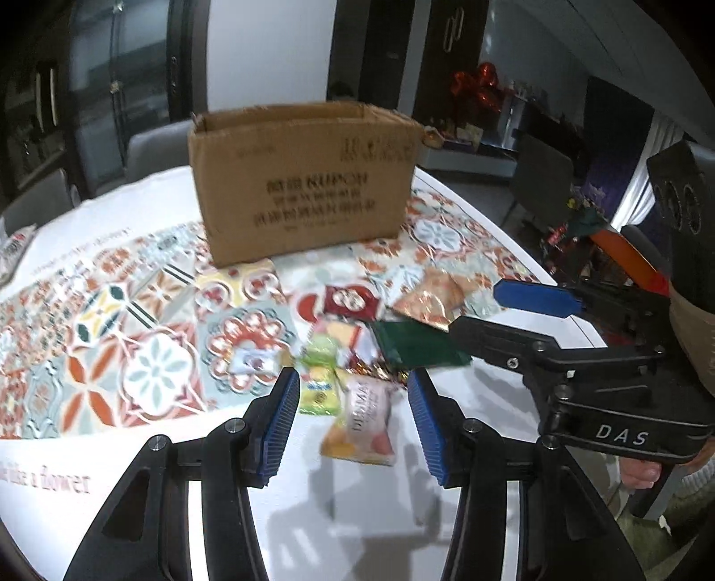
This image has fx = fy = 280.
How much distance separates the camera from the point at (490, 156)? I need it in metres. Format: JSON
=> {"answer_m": 2.272}
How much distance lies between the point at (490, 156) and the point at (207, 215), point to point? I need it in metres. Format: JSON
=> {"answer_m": 2.931}
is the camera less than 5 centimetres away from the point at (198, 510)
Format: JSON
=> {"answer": false}
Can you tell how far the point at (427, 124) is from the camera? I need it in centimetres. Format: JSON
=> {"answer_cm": 212.7}
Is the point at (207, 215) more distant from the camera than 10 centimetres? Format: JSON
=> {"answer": true}
